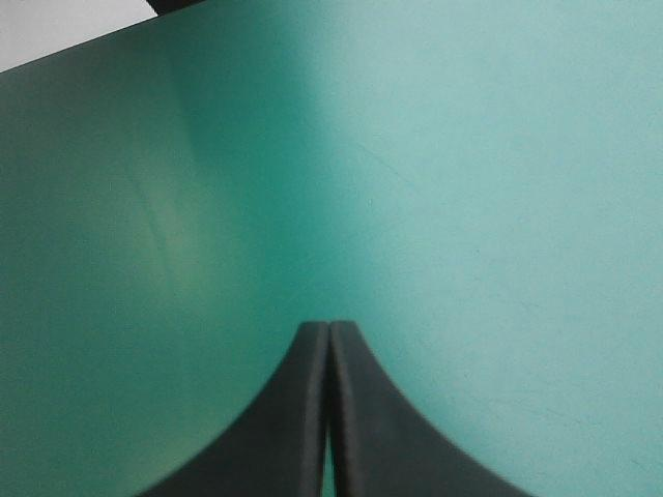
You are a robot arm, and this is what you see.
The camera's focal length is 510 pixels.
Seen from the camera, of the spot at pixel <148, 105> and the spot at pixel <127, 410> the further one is the spot at pixel <148, 105>.
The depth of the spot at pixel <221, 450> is 0.068 metres.
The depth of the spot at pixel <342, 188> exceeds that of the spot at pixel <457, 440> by 0.090 metres.
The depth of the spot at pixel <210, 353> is 0.425 metres.
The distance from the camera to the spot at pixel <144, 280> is 0.462 metres.
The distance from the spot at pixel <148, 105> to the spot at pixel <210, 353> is 0.270 metres.
